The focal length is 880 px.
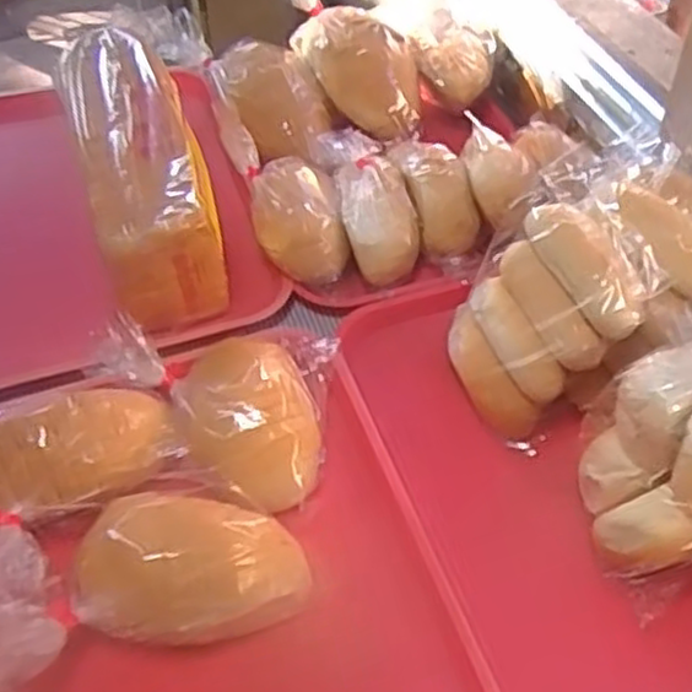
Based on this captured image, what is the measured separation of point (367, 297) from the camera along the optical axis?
0.769 meters

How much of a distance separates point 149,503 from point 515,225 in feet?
1.093

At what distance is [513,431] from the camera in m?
0.679

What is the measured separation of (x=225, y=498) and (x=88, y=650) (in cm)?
11.9

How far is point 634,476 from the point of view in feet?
1.909

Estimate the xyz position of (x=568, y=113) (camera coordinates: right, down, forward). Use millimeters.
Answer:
(221, -230, 831)

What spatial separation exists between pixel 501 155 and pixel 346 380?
0.792 ft

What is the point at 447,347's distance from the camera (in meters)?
0.736

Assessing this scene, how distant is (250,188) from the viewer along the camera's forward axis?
2.634 feet

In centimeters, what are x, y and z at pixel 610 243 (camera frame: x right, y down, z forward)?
(19.1, -7.3, 61.3)

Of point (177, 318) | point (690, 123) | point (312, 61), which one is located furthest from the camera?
point (312, 61)

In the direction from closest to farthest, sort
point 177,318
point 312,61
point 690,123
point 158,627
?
point 158,627 < point 690,123 < point 177,318 < point 312,61

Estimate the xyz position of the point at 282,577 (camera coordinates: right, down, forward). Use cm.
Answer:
(-3.7, 14.3, 58.7)

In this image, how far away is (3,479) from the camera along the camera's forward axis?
61.9 cm

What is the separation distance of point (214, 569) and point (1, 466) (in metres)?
0.163

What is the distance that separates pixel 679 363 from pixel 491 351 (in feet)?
0.513

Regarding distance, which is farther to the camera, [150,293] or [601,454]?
[150,293]

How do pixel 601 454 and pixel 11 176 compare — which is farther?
pixel 11 176

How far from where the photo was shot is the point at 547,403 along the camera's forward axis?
2.154 ft

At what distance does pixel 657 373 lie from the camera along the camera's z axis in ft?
1.821

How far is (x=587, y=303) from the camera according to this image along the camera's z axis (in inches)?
24.23

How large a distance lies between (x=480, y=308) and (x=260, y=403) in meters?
0.189

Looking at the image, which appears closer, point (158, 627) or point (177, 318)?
point (158, 627)
